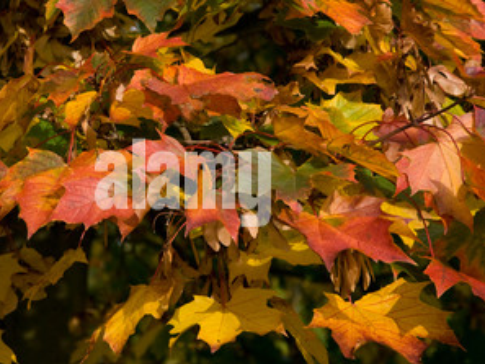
<question>Now find how far the red leaf at x=436, y=177 is from the maple leaf at x=386, y=320. A rough figure will do.</question>
<answer>roughly 13 cm</answer>
<question>Does the red leaf at x=436, y=177 surpass 5 cm in width? True or false?</question>
<answer>true</answer>
<question>For this image, determine the depth of the red leaf at x=436, y=177. A rough figure will do.</question>
<answer>roughly 90 cm</answer>
